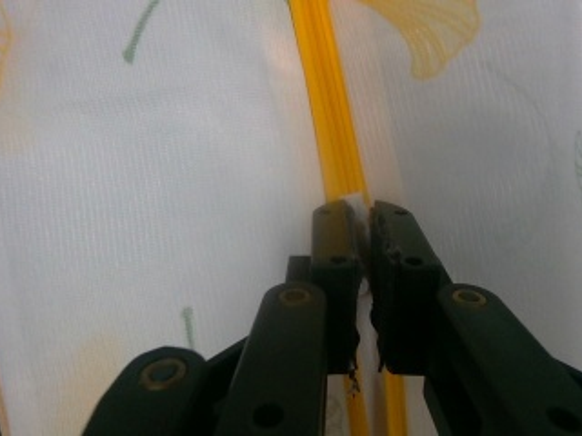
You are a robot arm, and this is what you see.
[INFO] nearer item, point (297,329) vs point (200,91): point (297,329)
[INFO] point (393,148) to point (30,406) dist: 12.4 centimeters
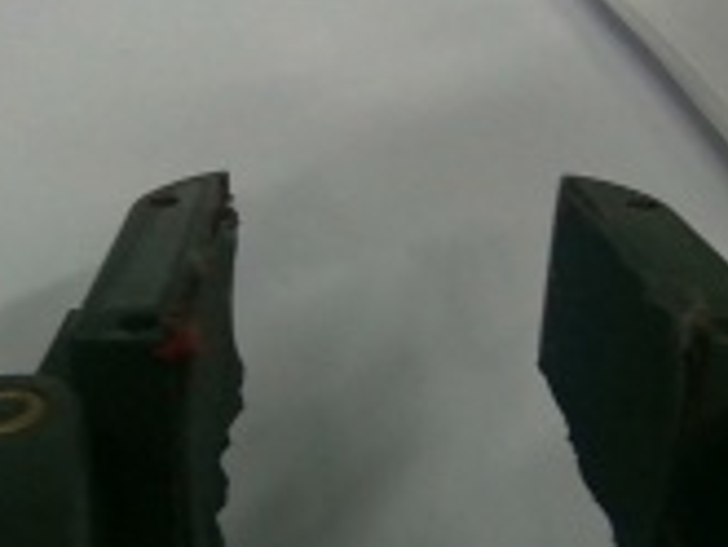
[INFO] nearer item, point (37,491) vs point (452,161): point (37,491)
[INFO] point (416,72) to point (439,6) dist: 1.4 centimeters
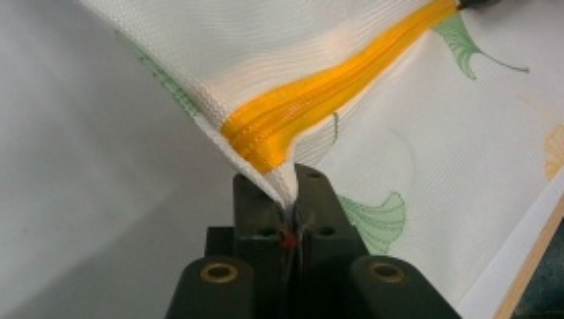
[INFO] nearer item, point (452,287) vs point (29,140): point (29,140)
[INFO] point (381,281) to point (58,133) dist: 9.8 centimeters
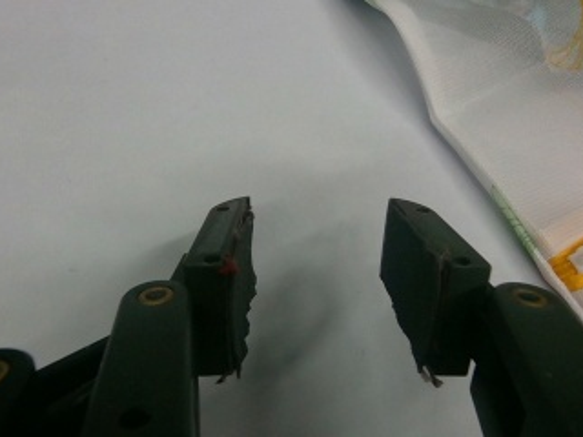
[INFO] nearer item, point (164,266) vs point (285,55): point (164,266)
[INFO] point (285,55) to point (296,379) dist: 12.8 centimeters
